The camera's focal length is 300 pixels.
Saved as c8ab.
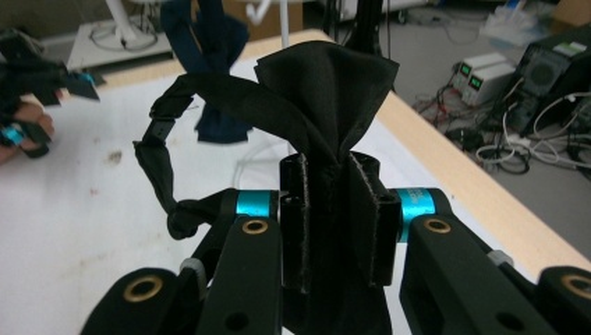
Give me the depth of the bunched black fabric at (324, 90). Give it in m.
0.09 m

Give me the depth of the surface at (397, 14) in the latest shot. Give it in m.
2.28 m

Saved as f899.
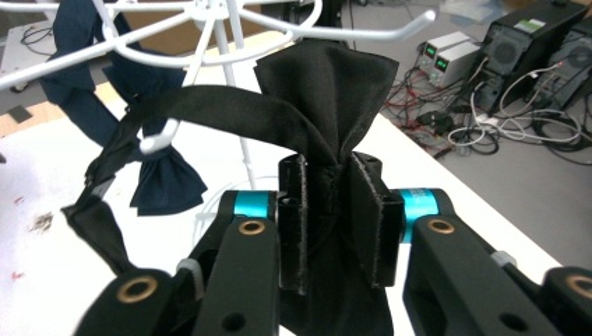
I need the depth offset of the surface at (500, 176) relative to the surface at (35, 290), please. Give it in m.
0.86 m

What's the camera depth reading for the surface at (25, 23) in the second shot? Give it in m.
1.98 m

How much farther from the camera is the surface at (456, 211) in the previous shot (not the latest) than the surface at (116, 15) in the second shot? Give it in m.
0.16 m

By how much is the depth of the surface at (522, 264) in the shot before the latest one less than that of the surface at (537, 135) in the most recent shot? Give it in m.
0.94 m

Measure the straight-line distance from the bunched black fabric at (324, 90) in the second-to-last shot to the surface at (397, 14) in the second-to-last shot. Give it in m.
2.58 m

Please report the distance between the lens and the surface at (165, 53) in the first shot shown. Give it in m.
1.91 m

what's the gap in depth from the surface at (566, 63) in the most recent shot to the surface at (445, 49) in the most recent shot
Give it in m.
0.22 m

